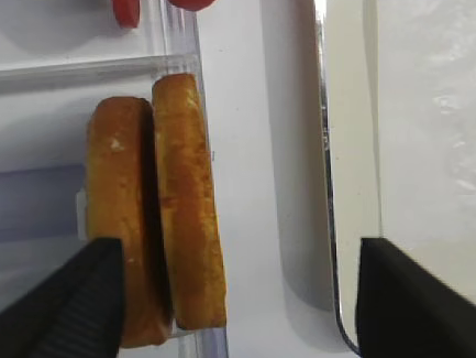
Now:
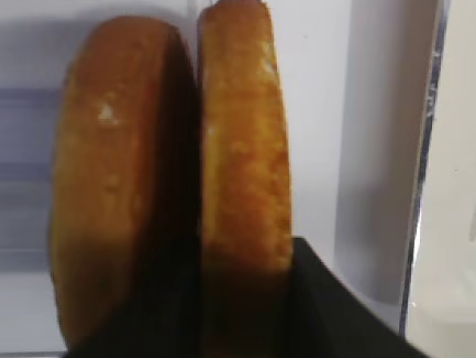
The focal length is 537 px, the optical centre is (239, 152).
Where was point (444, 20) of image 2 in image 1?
[324, 85]
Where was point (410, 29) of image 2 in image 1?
[305, 94]
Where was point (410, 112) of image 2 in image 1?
[316, 151]
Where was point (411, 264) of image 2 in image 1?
[336, 261]
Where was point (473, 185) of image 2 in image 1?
[370, 199]
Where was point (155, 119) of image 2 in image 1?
[148, 144]
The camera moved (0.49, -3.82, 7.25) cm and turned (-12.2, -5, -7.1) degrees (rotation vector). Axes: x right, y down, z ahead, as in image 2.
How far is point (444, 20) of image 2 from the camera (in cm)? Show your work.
In image 1: (324, 85)
Lens distortion: small
Corrected for the turn = (324, 85) rotated by (12.2, 5, 7.1) degrees = (394, -23)
Shift in x = 394 − 444 = -50 px
Pixels from centre = 394 − 239 = 155 px
Depth = (focal length × move right − pixels from centre × move ahead) / shift = (537 × 0.49 − 155 × 7.25) / (-50) = (263.13 − 1123.75) / (-50) = -860.62 / (-50) = 17.2 cm
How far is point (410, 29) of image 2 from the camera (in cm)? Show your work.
In image 1: (305, 94)
Lens distortion: small
Corrected for the turn = (305, 94) rotated by (12.2, 5, 7.1) degrees = (372, -16)
Shift in y = -16 − 29 = -45 px
Pixels from centre = -16 − 152 = -168 px
Depth = (focal length × move down − pixels from centre × move ahead) / shift = (537 × (-3.82) − (-168) × 7.25) / (-45) = (-2051.34 − (-1218)) / (-45) = -833.34 / (-45) = 18.5 cm
